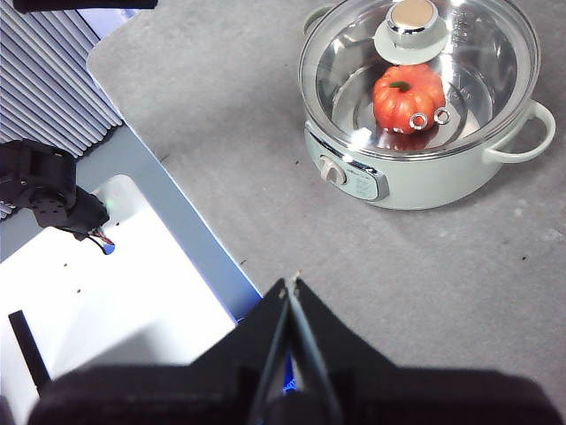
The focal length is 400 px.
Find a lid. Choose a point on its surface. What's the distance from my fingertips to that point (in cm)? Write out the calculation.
Where the fingertips would meet: pixel (289, 288), depth ≈ 13.4 cm
Lid: pixel (354, 53), depth ≈ 50.5 cm
Ahead = object depth - fingertip depth = 50.5 - 13.4 = 37.1 cm
Right of the fingertips ≈ 8.1 cm
Down from the fingertips ≈ -22.5 cm
Distance = √(ahead² + right² + down²) = √(37.1² + 8.1² + (-22.5)²) = 44.1 cm
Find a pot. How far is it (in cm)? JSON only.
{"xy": [416, 182], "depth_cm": 40.7}
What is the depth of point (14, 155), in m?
0.434
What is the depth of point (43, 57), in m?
1.141
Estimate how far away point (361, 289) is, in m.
0.471
